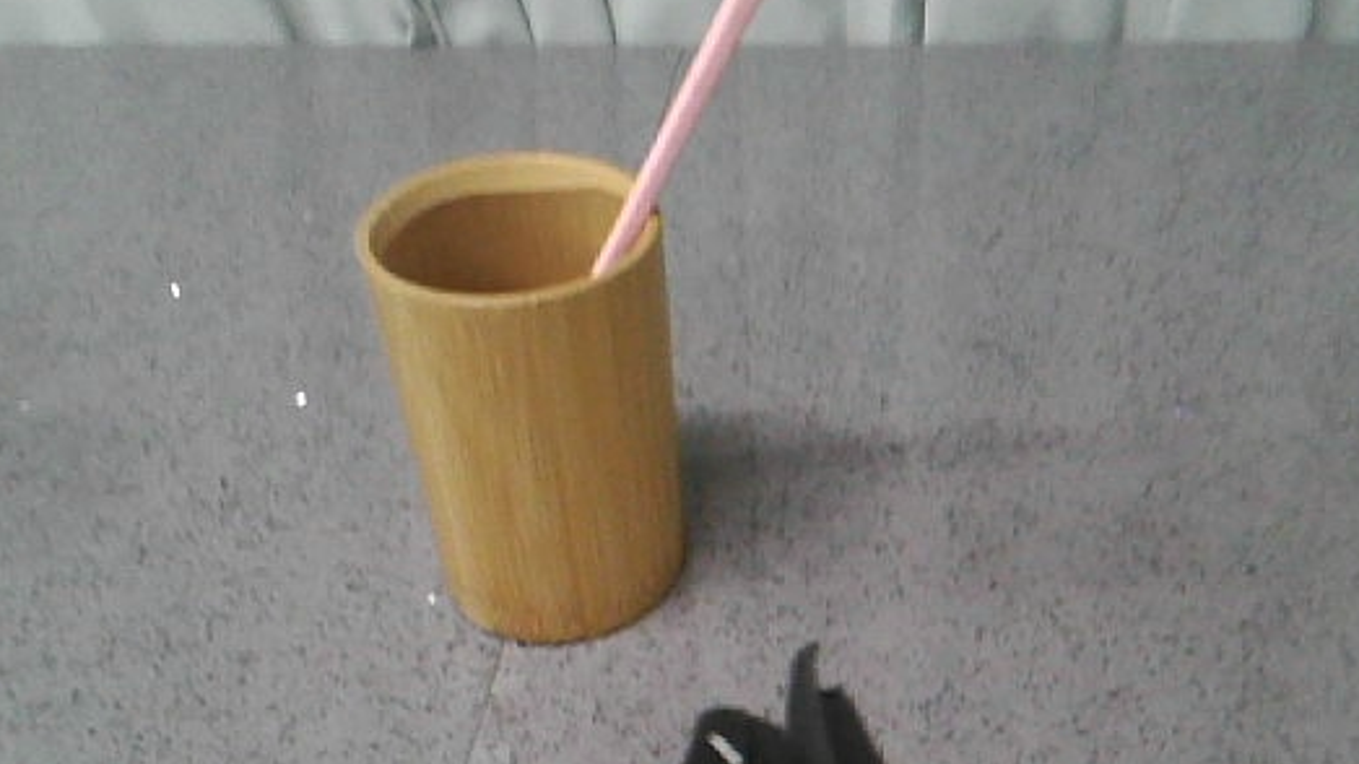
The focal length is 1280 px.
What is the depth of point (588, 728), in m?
0.38
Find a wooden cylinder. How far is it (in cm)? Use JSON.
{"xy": [531, 362], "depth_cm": 32.9}
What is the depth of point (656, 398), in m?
0.36
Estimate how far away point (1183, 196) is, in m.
0.60
